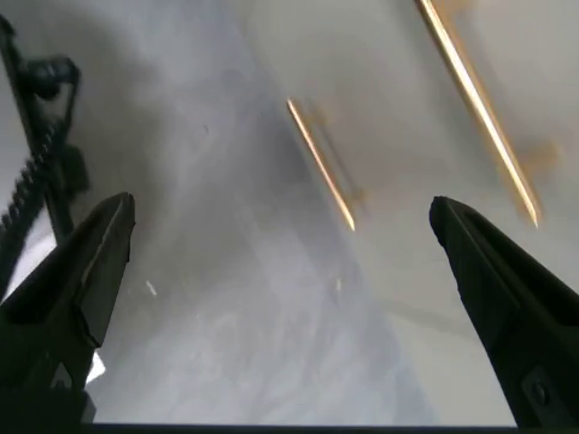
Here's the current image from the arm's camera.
<question>Is pixel [34, 64] at less than 500mm from the camera? Format: JSON</question>
<answer>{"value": true}</answer>
<question>I'd like the distance from the camera to pixel [22, 146]. Measure in millimetres. Format: JSON</question>
<answer>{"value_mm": 322}</answer>
<question>From this vantage point, how far off is pixel [256, 405], in millimetres? Format: JSON</question>
<answer>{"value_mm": 616}</answer>
<question>I'd like to know the distance between pixel [256, 405] and pixel [22, 146]. Measure in millimetres. Format: JSON</question>
<answer>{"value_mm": 493}</answer>
